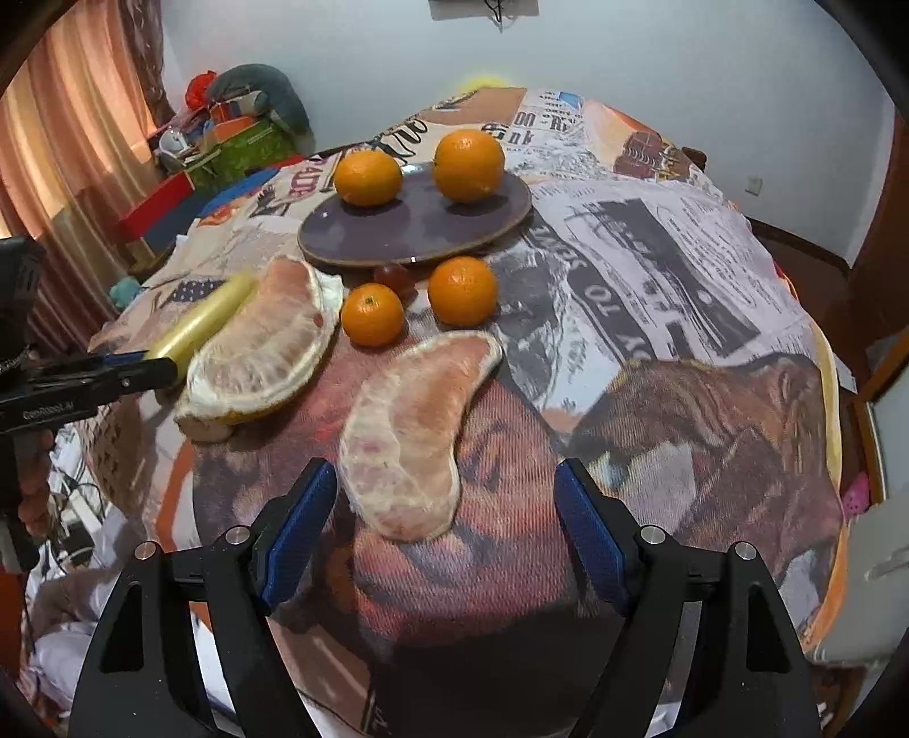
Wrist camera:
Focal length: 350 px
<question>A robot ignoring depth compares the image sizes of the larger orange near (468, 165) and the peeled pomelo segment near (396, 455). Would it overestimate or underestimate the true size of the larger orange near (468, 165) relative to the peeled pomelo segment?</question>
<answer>underestimate</answer>
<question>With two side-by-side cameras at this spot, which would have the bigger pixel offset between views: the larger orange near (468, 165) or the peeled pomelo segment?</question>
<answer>the peeled pomelo segment</answer>
